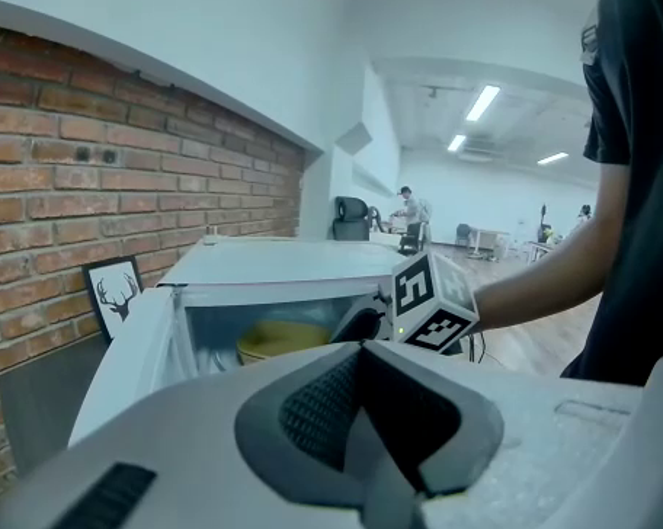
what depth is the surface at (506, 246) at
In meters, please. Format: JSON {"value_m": 3.960}
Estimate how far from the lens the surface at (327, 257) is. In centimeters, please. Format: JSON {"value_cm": 42.1}
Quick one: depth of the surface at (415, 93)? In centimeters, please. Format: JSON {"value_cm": 257.7}
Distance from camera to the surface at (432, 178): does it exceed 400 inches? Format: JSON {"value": false}
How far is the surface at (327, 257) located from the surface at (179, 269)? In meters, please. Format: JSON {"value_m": 0.248}
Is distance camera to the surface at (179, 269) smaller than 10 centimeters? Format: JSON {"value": false}
